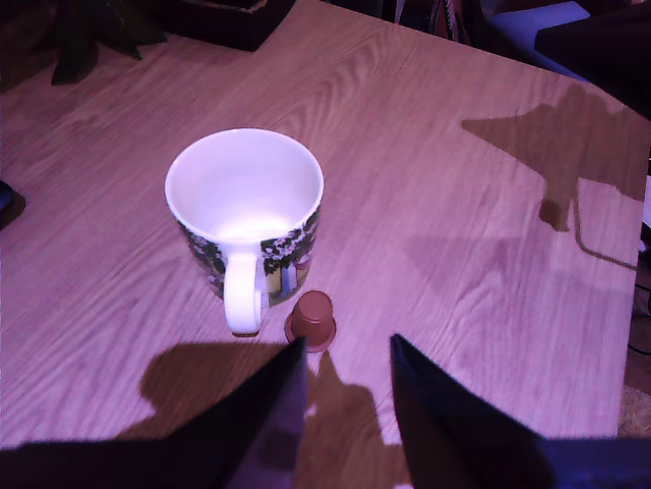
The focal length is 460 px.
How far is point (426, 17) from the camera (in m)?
1.071
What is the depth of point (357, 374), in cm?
26.3
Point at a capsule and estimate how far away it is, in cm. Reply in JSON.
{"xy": [312, 317], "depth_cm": 24.9}
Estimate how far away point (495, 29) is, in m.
0.947
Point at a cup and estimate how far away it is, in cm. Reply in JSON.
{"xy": [244, 205], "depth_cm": 29.9}
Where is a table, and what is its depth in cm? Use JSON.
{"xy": [459, 205], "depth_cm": 34.3}
